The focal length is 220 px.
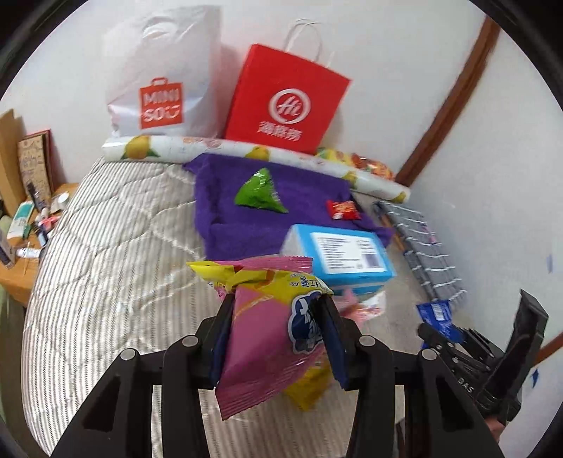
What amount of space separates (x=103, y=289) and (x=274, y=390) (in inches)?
8.92

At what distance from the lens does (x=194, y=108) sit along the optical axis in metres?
0.328

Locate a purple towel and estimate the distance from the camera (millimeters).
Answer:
(225, 211), 335 millimeters

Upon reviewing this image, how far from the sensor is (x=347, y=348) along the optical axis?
0.070 metres

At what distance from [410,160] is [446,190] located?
7.54 inches

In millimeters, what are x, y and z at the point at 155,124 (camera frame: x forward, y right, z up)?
(319, -233, 231)

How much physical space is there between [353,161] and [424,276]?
1.419 feet

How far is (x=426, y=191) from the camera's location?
670 mm

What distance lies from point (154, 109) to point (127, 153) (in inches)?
3.83

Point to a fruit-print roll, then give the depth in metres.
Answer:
[218,148], 0.378 metres

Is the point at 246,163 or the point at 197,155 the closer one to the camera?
the point at 197,155

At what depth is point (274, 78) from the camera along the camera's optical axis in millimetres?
334

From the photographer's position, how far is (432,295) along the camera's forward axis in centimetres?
36.4

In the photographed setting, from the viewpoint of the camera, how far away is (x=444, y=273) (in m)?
0.442

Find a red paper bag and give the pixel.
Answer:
(285, 102)

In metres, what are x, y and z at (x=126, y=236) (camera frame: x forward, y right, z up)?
(0.247, -0.208, 0.012)

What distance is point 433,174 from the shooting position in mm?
634

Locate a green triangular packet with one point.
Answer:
(258,192)

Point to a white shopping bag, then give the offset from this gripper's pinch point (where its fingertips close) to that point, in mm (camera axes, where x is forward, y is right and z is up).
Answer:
(158, 77), offset (121, -209, 329)

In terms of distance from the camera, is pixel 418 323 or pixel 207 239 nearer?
pixel 207 239

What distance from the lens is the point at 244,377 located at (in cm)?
7.7

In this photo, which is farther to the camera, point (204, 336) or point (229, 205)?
point (229, 205)

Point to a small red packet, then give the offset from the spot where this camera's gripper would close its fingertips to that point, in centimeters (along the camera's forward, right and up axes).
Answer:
(343, 209), offset (29.6, 13.6, 10.7)
